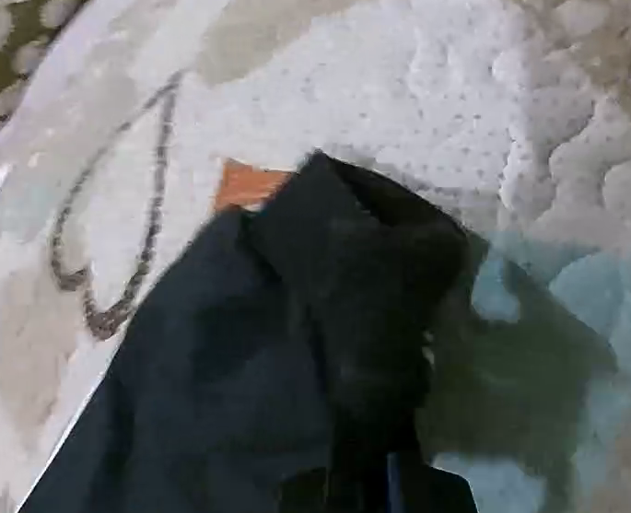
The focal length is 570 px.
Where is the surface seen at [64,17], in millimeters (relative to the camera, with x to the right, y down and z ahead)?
(-224, -210, 431)

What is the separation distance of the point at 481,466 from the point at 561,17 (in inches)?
4.72

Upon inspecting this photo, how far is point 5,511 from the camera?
0.269 meters

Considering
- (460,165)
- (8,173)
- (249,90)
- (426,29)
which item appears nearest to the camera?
(460,165)

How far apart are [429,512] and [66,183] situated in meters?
0.301

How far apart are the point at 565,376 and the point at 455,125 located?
72 mm

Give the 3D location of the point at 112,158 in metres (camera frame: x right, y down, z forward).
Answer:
(-0.105, -0.050, 0.276)

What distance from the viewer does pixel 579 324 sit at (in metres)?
0.114

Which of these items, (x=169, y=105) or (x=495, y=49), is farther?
(x=169, y=105)

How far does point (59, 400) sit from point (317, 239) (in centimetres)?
18.8

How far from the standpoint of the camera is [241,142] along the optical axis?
0.204m

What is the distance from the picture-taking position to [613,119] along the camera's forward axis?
120 mm

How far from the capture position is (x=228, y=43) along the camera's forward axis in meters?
0.239

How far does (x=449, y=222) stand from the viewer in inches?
5.42

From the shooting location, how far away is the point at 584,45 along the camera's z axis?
0.130m

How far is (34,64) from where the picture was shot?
453 millimetres

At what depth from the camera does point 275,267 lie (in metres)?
0.149

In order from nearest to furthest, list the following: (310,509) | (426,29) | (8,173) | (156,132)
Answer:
1. (310,509)
2. (426,29)
3. (156,132)
4. (8,173)

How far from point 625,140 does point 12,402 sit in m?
0.327

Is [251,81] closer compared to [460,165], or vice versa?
[460,165]

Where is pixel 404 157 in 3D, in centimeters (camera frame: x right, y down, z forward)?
(2.4, -2.8, 15.3)

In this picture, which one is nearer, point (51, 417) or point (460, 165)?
point (460, 165)

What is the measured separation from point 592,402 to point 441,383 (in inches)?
1.45
